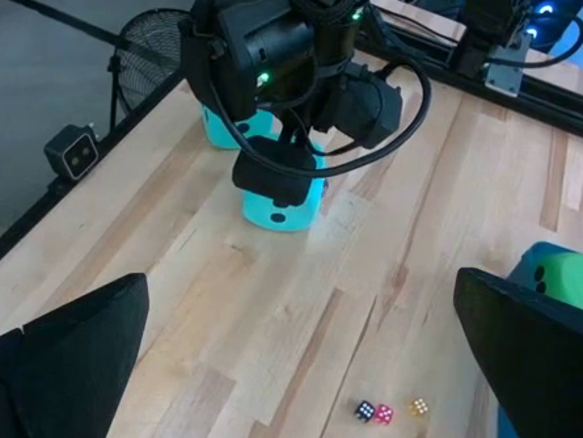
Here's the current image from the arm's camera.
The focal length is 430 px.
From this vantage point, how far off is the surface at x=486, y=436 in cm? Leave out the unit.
40.1

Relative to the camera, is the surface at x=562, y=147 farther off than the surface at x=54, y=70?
no

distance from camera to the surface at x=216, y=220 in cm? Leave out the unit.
48.8

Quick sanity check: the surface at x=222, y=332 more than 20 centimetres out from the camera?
yes

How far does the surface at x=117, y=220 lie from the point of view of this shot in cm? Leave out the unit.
46.9

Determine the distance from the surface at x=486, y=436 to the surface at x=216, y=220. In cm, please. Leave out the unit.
34.5

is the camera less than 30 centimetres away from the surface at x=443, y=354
no

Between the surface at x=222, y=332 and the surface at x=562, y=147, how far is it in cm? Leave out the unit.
56.0

